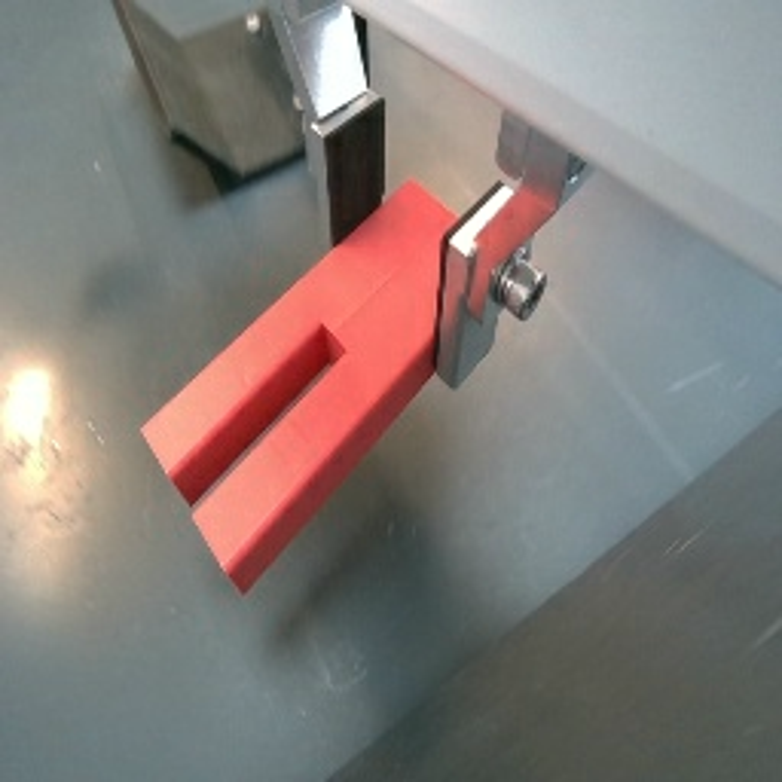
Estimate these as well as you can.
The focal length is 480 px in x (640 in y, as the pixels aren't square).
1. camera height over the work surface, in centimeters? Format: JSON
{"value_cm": 16.3}
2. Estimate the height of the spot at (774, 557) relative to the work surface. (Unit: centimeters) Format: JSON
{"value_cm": 3.7}
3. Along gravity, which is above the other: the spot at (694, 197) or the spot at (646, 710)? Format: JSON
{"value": "spot at (694, 197)"}
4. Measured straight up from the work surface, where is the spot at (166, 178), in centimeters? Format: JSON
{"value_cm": 0.0}
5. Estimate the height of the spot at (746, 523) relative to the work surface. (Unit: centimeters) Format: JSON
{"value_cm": 2.8}
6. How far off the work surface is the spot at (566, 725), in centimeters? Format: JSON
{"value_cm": 3.5}
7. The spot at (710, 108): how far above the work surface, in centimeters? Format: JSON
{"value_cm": 13.0}
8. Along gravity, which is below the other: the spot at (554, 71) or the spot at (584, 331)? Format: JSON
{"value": "spot at (584, 331)"}
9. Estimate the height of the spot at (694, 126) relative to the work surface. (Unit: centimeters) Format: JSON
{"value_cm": 12.8}
